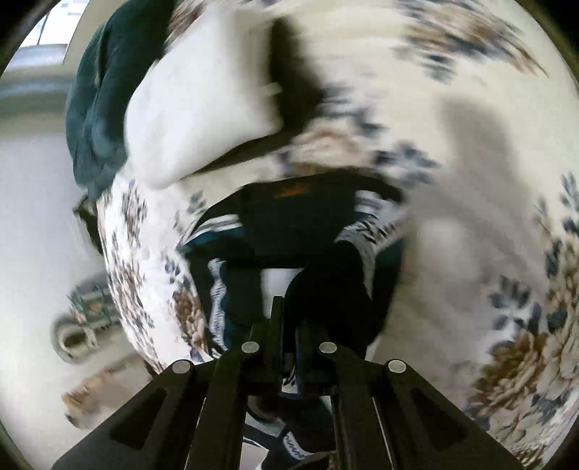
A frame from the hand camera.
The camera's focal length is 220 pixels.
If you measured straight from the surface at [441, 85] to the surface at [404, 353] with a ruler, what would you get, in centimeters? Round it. roughly 27 cm
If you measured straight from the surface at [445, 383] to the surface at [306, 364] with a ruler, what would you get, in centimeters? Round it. roughly 22 cm
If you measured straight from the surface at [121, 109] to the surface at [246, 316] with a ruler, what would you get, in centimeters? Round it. roughly 56 cm
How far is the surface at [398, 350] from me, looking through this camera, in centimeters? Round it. roughly 20 cm
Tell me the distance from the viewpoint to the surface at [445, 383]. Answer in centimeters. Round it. roughly 17 cm
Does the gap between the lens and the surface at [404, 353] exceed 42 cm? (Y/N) N
